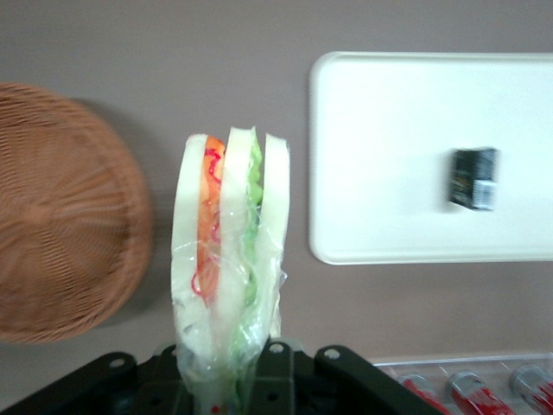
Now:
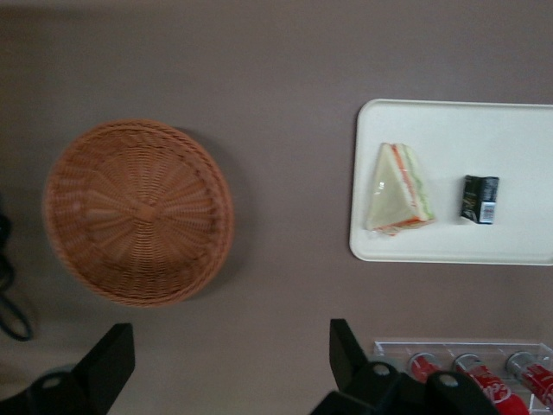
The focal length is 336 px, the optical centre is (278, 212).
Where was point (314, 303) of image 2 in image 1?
hidden
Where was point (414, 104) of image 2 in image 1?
[383, 58]
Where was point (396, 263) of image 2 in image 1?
[370, 265]
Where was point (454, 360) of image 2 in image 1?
[449, 382]
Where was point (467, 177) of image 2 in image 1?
[455, 151]
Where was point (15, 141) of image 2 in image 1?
out of view
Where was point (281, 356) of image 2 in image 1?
hidden
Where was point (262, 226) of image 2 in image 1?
hidden
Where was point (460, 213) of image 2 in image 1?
[449, 198]
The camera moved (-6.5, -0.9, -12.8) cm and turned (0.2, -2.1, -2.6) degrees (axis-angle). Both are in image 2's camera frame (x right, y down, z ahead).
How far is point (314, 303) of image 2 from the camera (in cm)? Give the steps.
In image 1: hidden, so can't triangulate
Depth: about 58.7 cm
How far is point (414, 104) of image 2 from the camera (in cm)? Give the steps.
In image 1: (383, 58)
Lens distortion: small
Without the rotation = (383, 58) rotated by (-0.2, 2.1, 2.6) degrees = (403, 63)
Disparity in y = 63 - 104 = -41 px
Pixels from centre = 63 - 212 = -149 px
Depth = (focal length * move down - pixels from centre * move ahead) / disparity = (336 * (-0.9) - (-149) * (-12.8)) / (-41) = (-302.4 - 1907.2) / (-41) = -2209.6 / (-41) = 53.9 cm
